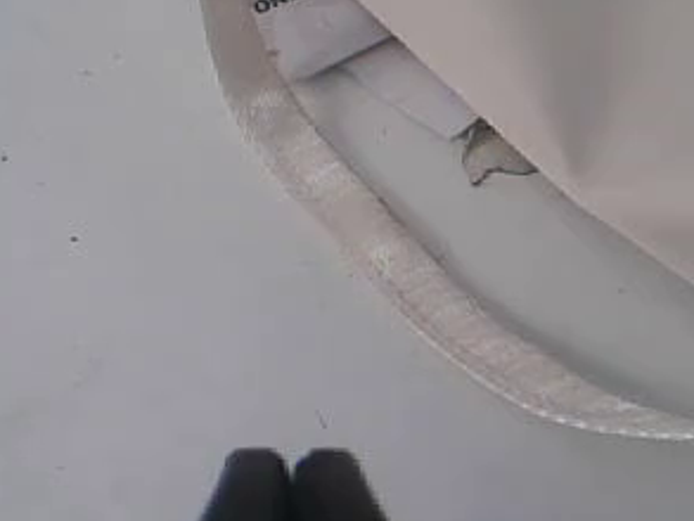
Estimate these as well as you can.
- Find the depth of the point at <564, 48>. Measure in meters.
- 0.245 meters, roughly.
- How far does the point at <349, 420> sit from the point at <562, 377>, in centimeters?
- It comes to 4.5 centimeters.
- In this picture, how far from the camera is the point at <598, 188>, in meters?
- Roughly 0.244 meters.
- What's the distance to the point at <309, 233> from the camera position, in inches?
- That's 11.0 inches.
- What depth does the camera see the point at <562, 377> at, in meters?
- 0.247 meters from the camera.
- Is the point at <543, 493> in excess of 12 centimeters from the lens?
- Yes
